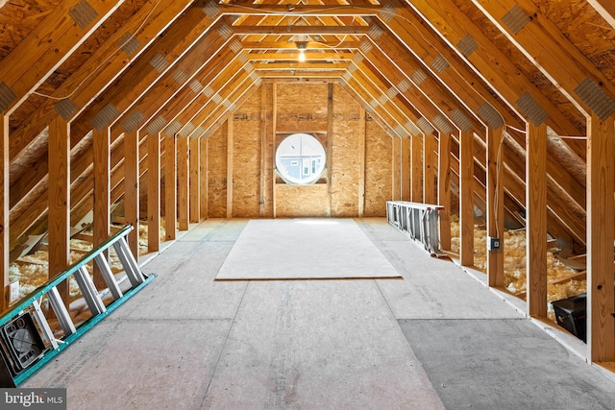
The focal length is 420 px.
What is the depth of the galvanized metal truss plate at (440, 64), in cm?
354.3
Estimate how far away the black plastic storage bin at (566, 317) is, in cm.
256.4
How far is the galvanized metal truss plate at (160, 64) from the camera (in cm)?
345.9
